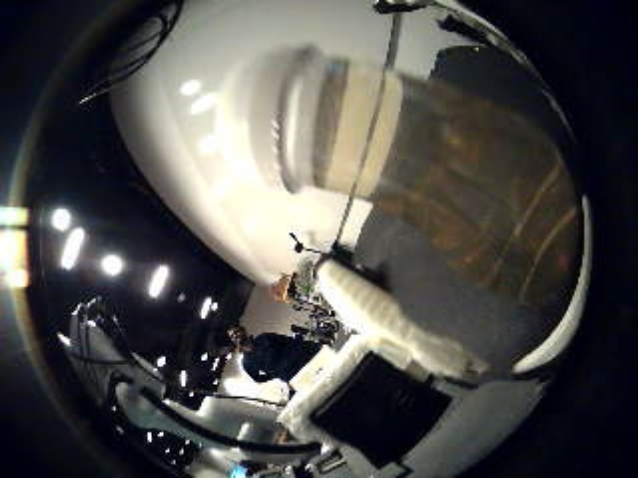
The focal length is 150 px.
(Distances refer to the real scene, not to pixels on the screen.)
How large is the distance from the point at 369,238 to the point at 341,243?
61.3 centimetres

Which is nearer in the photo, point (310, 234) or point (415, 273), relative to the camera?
point (415, 273)

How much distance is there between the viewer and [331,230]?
1267 millimetres

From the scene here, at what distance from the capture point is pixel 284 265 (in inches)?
100.64

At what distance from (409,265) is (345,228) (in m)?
0.878

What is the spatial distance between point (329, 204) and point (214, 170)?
977 mm

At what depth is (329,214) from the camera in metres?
1.105

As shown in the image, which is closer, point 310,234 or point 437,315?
point 437,315

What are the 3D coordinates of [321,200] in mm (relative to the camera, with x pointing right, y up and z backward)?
(30, 237, -1015)

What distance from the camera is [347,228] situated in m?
1.179

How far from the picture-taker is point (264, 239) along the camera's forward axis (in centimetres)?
188.1

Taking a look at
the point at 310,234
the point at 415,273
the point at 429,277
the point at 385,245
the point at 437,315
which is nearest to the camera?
the point at 437,315

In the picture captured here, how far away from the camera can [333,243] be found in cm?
139.2

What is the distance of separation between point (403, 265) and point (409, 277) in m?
0.050

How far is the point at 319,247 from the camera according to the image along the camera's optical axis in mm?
1597

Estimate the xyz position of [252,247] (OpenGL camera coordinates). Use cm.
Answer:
(-101.9, -19.2, -230.6)

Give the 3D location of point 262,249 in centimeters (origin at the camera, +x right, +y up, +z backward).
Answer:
(-82.4, -21.3, -222.7)

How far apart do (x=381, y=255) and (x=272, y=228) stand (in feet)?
4.126

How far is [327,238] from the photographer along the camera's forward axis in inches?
54.75

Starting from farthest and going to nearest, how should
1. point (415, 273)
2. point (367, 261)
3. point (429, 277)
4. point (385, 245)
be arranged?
point (367, 261) > point (385, 245) > point (415, 273) > point (429, 277)

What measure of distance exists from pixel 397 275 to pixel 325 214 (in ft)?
2.671

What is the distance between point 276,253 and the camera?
2.178 metres
